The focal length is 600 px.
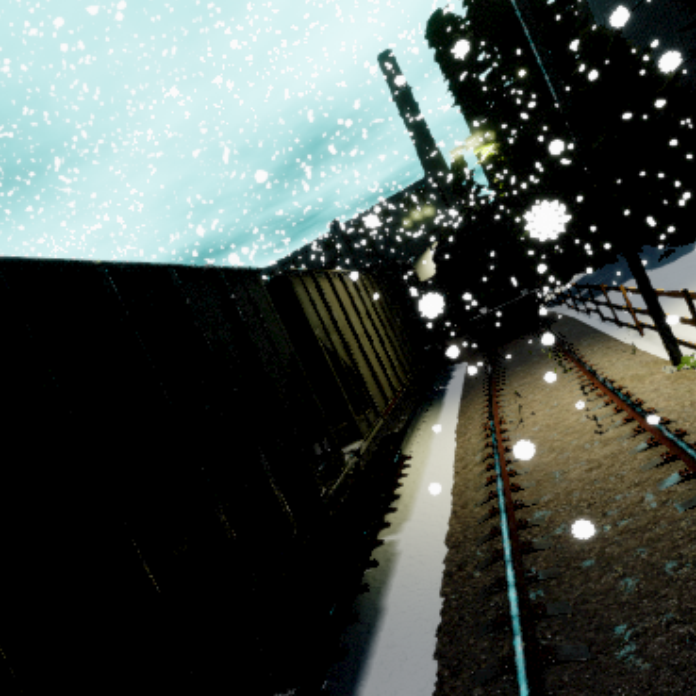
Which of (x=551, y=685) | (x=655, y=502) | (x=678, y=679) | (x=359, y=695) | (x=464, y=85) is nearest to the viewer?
(x=678, y=679)

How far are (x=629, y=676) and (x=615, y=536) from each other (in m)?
2.25

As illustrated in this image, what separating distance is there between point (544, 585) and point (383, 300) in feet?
39.5

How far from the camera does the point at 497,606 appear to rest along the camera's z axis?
5.91 meters

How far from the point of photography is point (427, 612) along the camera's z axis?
648 cm

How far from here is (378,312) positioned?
604 inches

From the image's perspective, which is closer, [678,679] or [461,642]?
[678,679]

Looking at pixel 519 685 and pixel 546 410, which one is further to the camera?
pixel 546 410

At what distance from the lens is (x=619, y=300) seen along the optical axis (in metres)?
23.8

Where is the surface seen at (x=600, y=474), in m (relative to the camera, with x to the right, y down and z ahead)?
(3.18, 1.69, 8.26)

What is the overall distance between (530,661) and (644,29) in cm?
3056

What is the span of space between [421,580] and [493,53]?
27.6 meters

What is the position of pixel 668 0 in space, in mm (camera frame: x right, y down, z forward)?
(11969, -13072, 27484)

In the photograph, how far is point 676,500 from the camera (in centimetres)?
673

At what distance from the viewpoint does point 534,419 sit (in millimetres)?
12372

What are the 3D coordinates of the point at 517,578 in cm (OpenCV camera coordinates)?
(165, 232, 612)

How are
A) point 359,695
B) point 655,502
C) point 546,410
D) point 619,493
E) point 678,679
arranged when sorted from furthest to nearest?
1. point 546,410
2. point 619,493
3. point 655,502
4. point 359,695
5. point 678,679

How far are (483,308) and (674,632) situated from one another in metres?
22.7

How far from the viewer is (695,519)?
6.20 m

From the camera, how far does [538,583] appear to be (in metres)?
6.04

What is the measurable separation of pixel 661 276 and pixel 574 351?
24.8ft

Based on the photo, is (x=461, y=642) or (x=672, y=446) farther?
(x=672, y=446)

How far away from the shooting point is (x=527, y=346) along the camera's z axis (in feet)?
75.6
